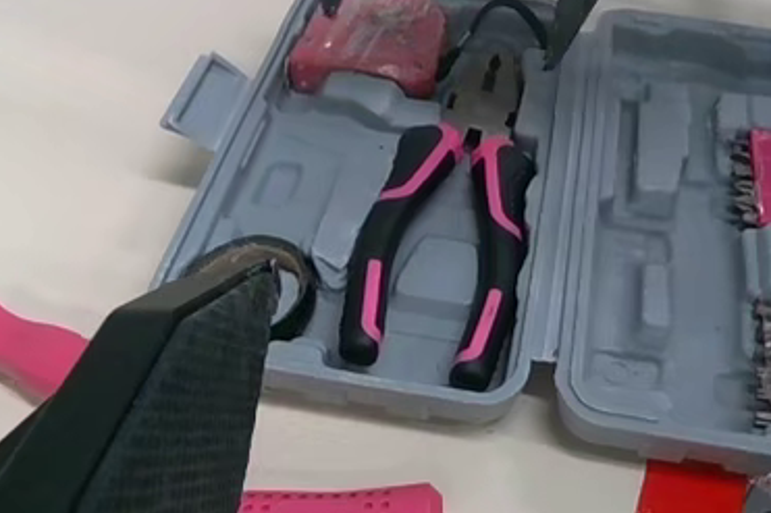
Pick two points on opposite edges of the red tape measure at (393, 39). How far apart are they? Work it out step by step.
Physical span ≈ 6.1 cm
Edges: (301, 36), (448, 42)
Apparent span = √((448 - 301)² + (42 - 36)²) = 147 px
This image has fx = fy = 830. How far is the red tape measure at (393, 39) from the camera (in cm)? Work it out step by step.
Distance = focal length · physical span / apparent span = 830 · 6.1 / 147 = 34.4 cm
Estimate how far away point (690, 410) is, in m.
0.248
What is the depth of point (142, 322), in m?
0.075
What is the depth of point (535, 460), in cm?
24.3
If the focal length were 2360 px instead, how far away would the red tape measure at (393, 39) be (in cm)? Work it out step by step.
Distance = focal length · physical span / apparent span = 2360 · 6.1 / 147 = 97.9 cm
